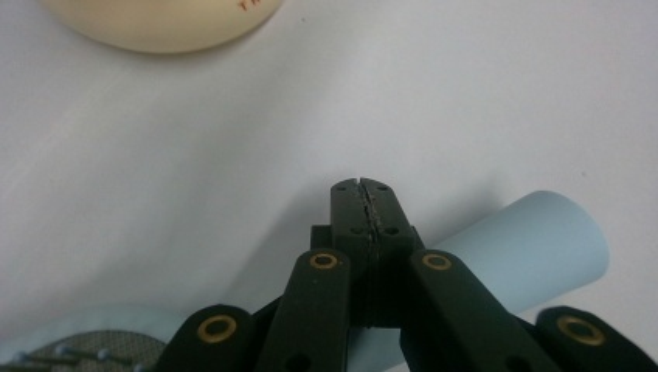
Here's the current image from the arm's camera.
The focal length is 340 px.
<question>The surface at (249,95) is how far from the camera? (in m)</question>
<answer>Estimated at 0.126 m.</answer>
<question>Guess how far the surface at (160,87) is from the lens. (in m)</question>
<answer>0.124 m from the camera.</answer>
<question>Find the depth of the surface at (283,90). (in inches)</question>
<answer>Roughly 5.0 in.</answer>
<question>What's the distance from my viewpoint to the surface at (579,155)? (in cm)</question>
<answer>It's 13.2 cm away.</answer>
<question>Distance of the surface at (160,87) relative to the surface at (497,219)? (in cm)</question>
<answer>Straight line: 13.0 cm.</answer>
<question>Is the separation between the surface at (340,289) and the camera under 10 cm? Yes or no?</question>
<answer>yes</answer>
